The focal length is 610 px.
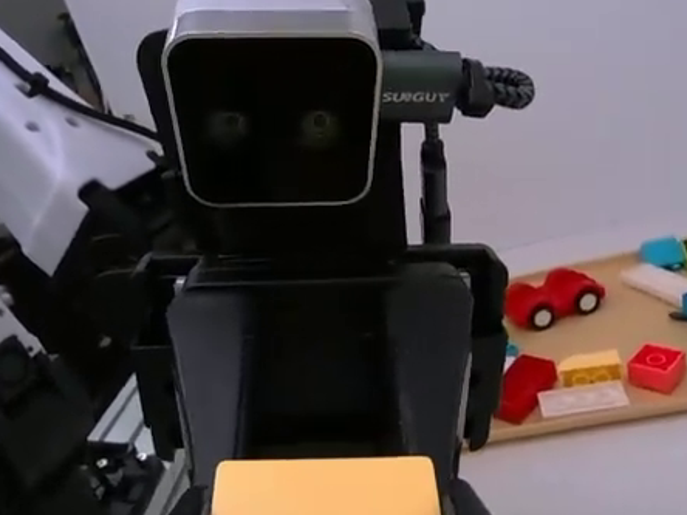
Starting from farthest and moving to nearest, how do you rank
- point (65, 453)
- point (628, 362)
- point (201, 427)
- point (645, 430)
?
1. point (628, 362)
2. point (645, 430)
3. point (65, 453)
4. point (201, 427)

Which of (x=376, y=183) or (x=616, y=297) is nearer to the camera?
(x=376, y=183)

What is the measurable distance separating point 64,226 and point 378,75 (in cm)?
18.6

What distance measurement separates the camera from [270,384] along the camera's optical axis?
0.15 meters

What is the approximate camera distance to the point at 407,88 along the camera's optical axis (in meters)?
0.13

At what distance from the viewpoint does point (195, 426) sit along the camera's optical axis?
0.380ft

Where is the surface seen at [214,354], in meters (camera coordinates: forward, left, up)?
(0.128, 0.028, -0.021)

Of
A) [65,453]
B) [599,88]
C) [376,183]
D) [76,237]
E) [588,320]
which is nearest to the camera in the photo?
[376,183]

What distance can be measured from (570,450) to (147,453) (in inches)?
14.83

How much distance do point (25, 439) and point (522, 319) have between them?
1.490 feet

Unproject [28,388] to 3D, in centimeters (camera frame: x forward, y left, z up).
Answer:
(36.5, 19.5, -8.2)

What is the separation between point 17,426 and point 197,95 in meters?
0.32

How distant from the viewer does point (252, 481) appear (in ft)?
0.28

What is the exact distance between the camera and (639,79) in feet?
2.41

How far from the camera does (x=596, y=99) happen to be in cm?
74.8

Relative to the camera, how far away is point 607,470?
42.4 centimetres

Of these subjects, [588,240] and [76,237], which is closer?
[76,237]

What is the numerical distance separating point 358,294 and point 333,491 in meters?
0.07

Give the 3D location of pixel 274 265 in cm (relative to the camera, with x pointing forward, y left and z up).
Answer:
(15.3, 1.7, -0.2)

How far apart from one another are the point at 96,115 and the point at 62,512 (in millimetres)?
273

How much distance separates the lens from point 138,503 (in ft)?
1.55

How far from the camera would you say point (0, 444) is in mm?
346

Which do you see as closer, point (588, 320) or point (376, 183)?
point (376, 183)
